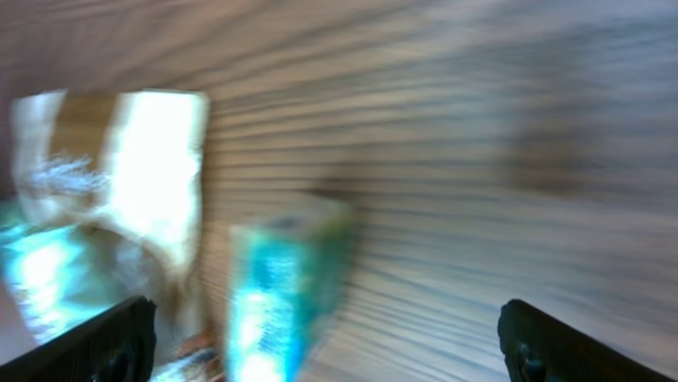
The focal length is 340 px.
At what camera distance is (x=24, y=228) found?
169 mm

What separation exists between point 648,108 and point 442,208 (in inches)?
2.78

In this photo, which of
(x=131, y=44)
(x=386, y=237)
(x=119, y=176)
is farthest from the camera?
(x=131, y=44)

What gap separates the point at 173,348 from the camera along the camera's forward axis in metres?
0.21

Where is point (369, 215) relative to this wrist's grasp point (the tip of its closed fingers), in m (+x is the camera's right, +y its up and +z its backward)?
(0.015, 0.023, -0.062)

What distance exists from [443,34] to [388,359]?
0.490ft

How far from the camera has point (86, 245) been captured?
0.538ft

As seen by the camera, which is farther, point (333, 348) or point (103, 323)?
point (333, 348)

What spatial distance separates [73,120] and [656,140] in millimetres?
269

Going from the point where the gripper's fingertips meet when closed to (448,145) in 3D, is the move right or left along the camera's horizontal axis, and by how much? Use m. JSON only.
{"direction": "right", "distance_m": 0.044}

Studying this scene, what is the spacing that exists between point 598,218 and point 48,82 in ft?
1.16

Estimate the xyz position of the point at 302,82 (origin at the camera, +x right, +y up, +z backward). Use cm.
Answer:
(-1.5, 4.9, -15.6)

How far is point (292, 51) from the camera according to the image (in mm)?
154

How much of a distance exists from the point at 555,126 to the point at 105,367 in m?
0.14

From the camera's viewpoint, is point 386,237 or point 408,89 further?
point 386,237

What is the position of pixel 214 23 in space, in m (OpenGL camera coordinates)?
(-0.061, 0.083, -0.171)

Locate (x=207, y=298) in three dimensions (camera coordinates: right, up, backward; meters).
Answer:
(-0.087, -0.074, -0.232)

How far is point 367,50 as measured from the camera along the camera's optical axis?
0.453ft

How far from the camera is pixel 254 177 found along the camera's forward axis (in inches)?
7.24

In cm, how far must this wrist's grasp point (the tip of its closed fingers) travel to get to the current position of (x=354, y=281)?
7.6

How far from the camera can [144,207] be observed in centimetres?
18.0

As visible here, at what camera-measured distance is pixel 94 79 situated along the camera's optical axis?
9.08 inches

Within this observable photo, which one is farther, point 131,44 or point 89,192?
point 131,44

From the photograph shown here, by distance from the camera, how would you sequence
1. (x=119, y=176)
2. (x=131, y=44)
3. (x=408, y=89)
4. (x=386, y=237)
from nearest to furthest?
(x=408, y=89) < (x=386, y=237) < (x=119, y=176) < (x=131, y=44)

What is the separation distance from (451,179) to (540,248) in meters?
0.04

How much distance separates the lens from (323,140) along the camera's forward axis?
0.16 m

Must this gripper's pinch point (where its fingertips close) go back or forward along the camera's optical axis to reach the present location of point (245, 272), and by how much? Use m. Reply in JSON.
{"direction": "forward", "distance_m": 0.035}
